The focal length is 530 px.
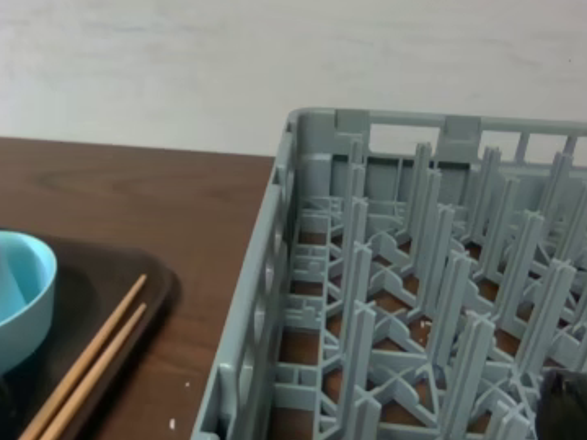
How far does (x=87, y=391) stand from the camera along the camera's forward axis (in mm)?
295

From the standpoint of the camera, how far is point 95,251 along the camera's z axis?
0.429m

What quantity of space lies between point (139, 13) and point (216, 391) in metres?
0.490

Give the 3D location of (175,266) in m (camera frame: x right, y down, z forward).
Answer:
(-0.096, 0.038, 0.424)

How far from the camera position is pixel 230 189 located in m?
0.549

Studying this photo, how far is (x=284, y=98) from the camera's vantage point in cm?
59.0

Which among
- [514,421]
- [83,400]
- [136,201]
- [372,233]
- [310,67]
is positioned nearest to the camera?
[514,421]

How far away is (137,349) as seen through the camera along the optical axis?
1.112 ft

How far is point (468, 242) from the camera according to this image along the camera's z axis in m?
0.453

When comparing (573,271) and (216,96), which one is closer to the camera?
(573,271)

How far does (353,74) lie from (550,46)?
0.194 m

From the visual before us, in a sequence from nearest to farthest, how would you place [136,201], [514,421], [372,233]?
[514,421], [372,233], [136,201]

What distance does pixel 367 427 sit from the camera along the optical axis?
0.689 feet

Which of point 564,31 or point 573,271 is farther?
point 564,31

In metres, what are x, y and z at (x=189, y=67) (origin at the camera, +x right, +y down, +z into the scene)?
(-0.116, -0.170, 0.586)

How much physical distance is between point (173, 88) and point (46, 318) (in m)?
0.352

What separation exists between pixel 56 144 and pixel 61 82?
0.253ft

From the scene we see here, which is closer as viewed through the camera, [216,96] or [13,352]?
[13,352]

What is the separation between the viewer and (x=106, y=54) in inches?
23.20

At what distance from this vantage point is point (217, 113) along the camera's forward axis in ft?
1.990

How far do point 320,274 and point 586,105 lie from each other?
361 mm

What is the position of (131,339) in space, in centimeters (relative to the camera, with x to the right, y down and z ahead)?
(-10.5, 7.8, 33.7)

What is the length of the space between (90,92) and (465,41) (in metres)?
0.419
